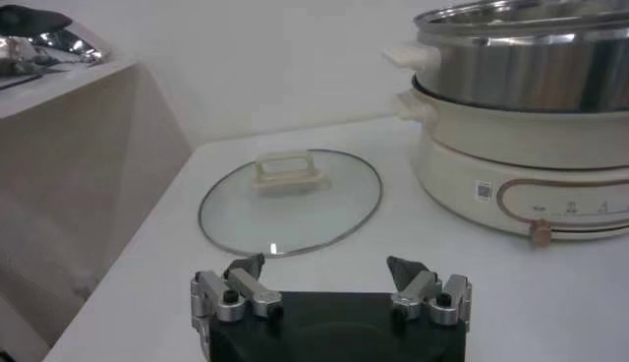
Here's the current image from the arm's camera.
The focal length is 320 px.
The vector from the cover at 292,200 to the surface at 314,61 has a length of 0.32 m.
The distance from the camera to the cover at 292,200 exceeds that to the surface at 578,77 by 0.23 m.
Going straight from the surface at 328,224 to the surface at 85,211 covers 0.75 m.
